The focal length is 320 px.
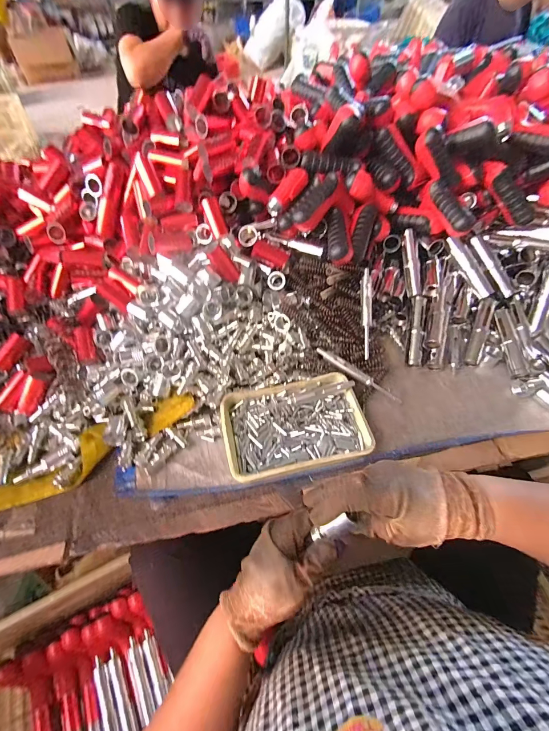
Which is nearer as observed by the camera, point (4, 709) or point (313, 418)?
point (313, 418)

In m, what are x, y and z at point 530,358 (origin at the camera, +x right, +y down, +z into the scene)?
(0.432, -0.011, 0.536)

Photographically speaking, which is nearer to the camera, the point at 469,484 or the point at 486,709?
the point at 486,709

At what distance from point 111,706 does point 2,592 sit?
0.401 metres

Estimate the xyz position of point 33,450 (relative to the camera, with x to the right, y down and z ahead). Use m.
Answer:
(-0.351, 0.124, 0.464)

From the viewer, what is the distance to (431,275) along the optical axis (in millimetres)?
579

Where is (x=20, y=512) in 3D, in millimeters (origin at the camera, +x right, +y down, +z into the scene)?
(-337, 196, 423)

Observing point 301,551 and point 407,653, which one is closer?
point 407,653

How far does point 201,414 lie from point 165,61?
1.253m

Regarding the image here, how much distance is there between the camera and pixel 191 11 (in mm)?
977

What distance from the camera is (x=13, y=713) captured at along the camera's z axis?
62.2cm

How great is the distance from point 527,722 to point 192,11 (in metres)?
1.573

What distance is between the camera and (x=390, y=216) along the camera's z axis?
0.592m

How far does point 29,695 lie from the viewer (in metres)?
0.654

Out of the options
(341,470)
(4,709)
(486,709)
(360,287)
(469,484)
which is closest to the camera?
(486,709)

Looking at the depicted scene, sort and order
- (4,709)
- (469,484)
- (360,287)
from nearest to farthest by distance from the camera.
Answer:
(469,484)
(360,287)
(4,709)

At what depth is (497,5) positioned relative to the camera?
1188 millimetres

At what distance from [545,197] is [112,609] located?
1158 millimetres

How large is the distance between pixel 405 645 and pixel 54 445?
0.487 m

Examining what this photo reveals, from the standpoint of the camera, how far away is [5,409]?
48.6 centimetres

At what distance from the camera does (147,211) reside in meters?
0.543

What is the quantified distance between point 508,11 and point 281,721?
2097 millimetres

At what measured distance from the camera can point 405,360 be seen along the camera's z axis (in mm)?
567
